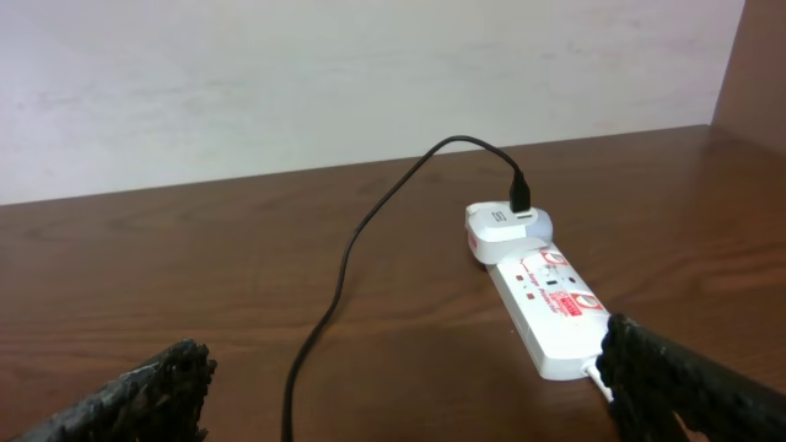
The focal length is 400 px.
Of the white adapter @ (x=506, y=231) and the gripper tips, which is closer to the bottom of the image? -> the gripper tips
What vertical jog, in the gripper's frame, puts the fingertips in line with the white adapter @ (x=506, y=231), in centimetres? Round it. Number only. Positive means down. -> 8
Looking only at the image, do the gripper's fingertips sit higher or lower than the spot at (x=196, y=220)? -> lower
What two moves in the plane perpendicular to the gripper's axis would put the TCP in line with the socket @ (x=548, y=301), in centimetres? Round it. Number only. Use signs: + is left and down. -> [-12, 11]
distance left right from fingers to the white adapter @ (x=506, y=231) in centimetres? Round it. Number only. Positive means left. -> -10
